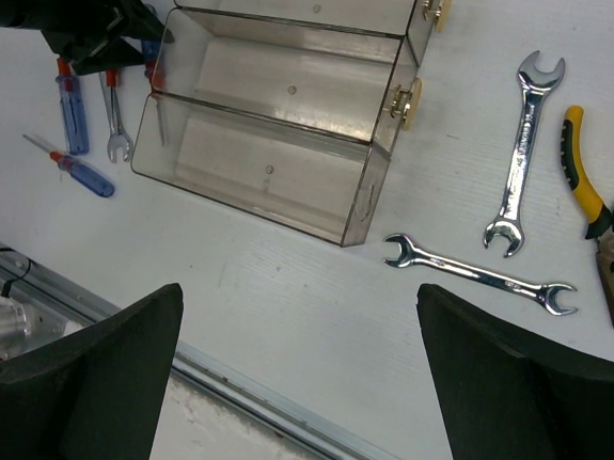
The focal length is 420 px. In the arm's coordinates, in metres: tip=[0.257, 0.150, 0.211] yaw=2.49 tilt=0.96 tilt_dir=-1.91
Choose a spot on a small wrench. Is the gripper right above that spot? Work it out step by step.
Small wrench: at (119, 140)
Going straight down, the gripper lands at: (405, 267)
Gap right in the image ≈ -0.320 m
Gap up in the image ≈ 0.143 m
Image right, in the arm's axes = (cos(yaw), sin(yaw)) = (cos(2.49), sin(2.49)) = (-0.795, 0.606)
Image up, in the arm's axes = (-sin(yaw), cos(yaw)) = (-0.606, -0.795)
Move = gap right * image right + gap up * image up = -0.320 * (-0.795, 0.606) + 0.143 * (-0.606, -0.795) = (0.168, -0.308) m
Goal = tip + move = (0.257, 0.150) + (0.168, -0.308) = (0.425, -0.158) m
Distance to move = sqrt(0.168^2 + (-0.308)^2) = 0.351 m
Lined up (within 0.02 m)? 0.351 >= 0.02, so no
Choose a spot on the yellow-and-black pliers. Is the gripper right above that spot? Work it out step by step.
Yellow-and-black pliers: at (604, 224)
Going straight down, the gripper lands at: (405, 267)
Gap right in the image ≈ 0.141 m
Gap up in the image ≈ 0.032 m
Image right, in the arm's axes = (cos(yaw), sin(yaw)) = (cos(2.49), sin(2.49)) = (-0.795, 0.606)
Image up, in the arm's axes = (-sin(yaw), cos(yaw)) = (-0.606, -0.795)
Move = gap right * image right + gap up * image up = 0.141 * (-0.795, 0.606) + 0.032 * (-0.606, -0.795) = (-0.131, 0.060) m
Goal = tip + move = (0.257, 0.150) + (-0.131, 0.060) = (0.126, 0.210) m
Distance to move = sqrt((-0.131)^2 + 0.060^2) = 0.144 m
Lined up (within 0.02 m)? 0.144 >= 0.02, so no
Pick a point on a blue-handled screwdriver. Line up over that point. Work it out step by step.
Blue-handled screwdriver: at (80, 172)
Going straight down, the gripper lands at: (405, 267)
Gap right in the image ≈ -0.368 m
Gap up in the image ≈ 0.108 m
Image right, in the arm's axes = (cos(yaw), sin(yaw)) = (cos(2.49), sin(2.49)) = (-0.795, 0.606)
Image up, in the arm's axes = (-sin(yaw), cos(yaw)) = (-0.606, -0.795)
Move = gap right * image right + gap up * image up = -0.368 * (-0.795, 0.606) + 0.108 * (-0.606, -0.795) = (0.227, -0.309) m
Goal = tip + move = (0.257, 0.150) + (0.227, -0.309) = (0.484, -0.159) m
Distance to move = sqrt(0.227^2 + (-0.309)^2) = 0.383 m
Lined up to begin with (within 0.02 m)? 0.383 >= 0.02, so no
